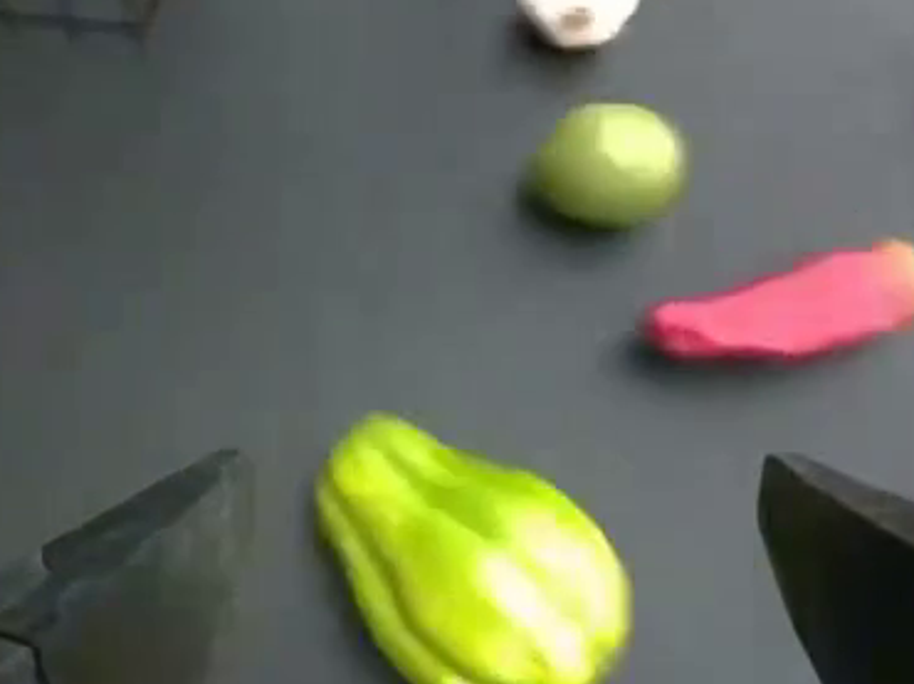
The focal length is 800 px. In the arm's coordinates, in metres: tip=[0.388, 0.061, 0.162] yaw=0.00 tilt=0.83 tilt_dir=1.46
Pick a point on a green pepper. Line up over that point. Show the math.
Green pepper: pixel (475, 564)
Spot straight below the gripper: (430, 610)
Offset right in the picture ≈ 0.012 m
Offset up in the picture ≈ 0.012 m
Picture right, in the arm's axes = (cos(yaw), sin(yaw)) = (cos(0.00), sin(0.00)) = (1.000, 0.000)
Picture up, in the arm's axes = (-sin(yaw), cos(yaw)) = (0.000, 1.000)
Move = offset right * picture right + offset up * picture up = 0.012 * (1.000, 0.000) + 0.012 * (0.000, 1.000) = (0.012, 0.012) m
Goal = tip + move = (0.388, 0.061) + (0.012, 0.012) = (0.400, 0.073) m
Length of the move = sqrt(0.012^2 + 0.012^2) = 0.017 m
Already lined up (within 0.02 m)? 0.017 < 0.02, so yes
